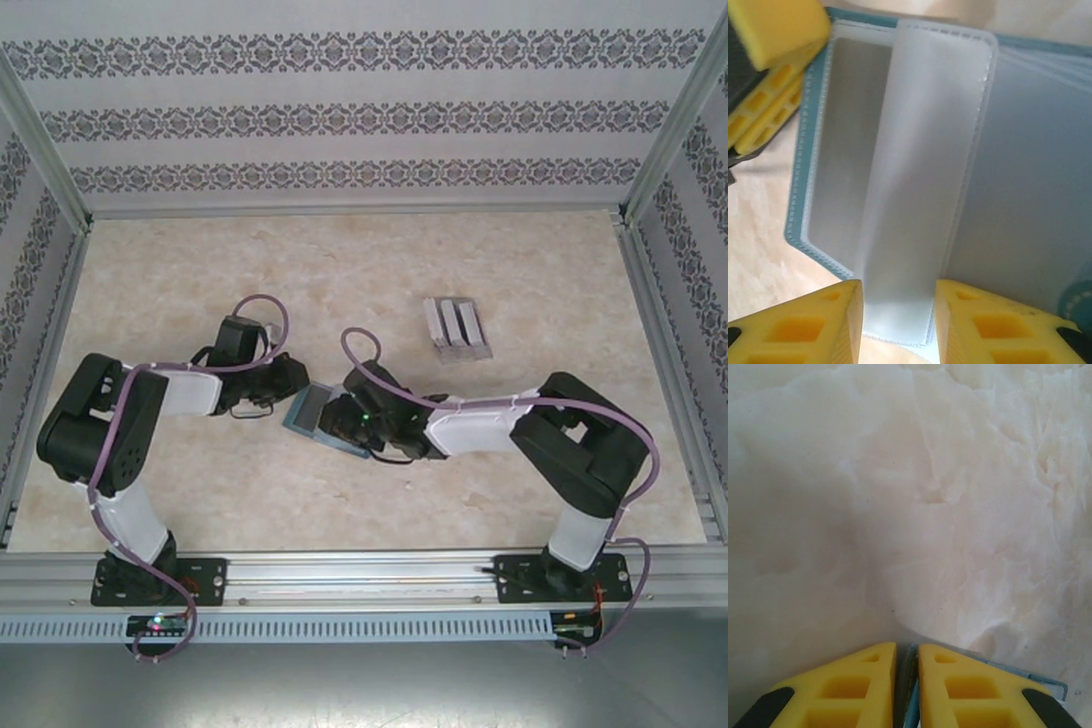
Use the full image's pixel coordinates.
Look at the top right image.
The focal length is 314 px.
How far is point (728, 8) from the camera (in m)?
0.09
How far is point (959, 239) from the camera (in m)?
0.09
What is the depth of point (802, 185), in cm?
13.6
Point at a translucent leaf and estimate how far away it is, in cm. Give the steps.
Pixel: (913, 165)
Endpoints: (890, 342), (950, 27)
Size in pixels = √((950 − 890)² + (342 − 27)²) = 321 px
Physical size ≈ 10.3 cm
Depth = focal length × physical size ÷ size in pixels = 314 × 10.3 ÷ 321 = 10.1 cm
